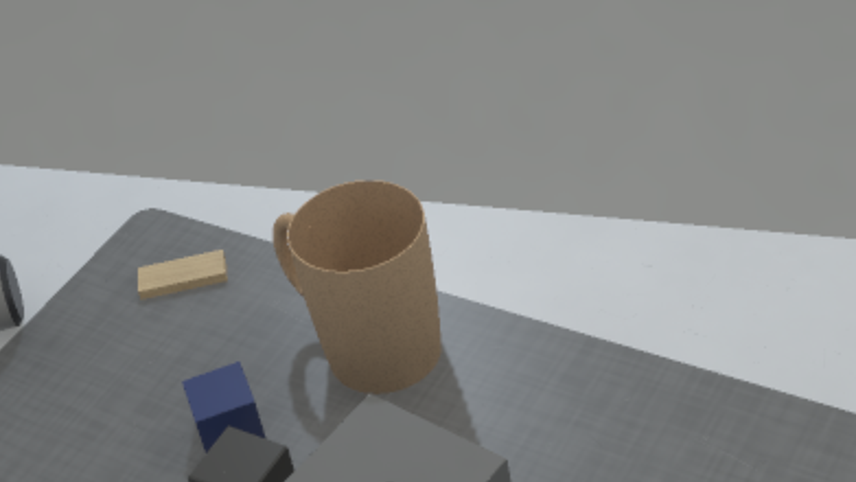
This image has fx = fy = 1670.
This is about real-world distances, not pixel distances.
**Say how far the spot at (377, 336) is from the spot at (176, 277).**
21.1 centimetres

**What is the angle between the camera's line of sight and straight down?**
49°

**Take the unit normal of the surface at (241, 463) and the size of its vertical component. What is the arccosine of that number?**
0°

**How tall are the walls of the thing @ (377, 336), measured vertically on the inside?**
11.0 centimetres

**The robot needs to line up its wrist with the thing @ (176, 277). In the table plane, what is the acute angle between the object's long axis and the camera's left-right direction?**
9°

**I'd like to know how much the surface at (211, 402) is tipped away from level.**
1°

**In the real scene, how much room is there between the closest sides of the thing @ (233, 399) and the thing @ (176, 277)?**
12.6 centimetres

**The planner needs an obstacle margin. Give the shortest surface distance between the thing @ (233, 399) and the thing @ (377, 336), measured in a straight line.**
5.3 centimetres

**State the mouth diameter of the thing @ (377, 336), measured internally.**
8.6 centimetres

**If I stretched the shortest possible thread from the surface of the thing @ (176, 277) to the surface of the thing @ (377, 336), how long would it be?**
7.6 centimetres

